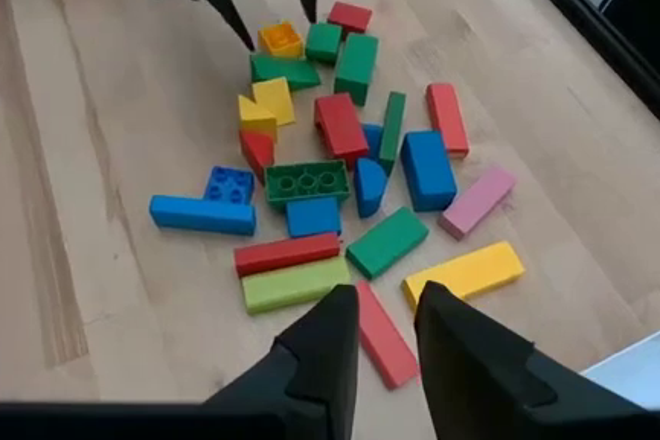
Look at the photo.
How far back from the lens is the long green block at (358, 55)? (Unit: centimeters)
45 centimeters
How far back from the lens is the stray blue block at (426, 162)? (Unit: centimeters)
39 centimeters
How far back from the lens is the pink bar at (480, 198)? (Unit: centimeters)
40 centimeters
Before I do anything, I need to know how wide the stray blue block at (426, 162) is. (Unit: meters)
0.04 meters
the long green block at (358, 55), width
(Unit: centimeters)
3 centimeters
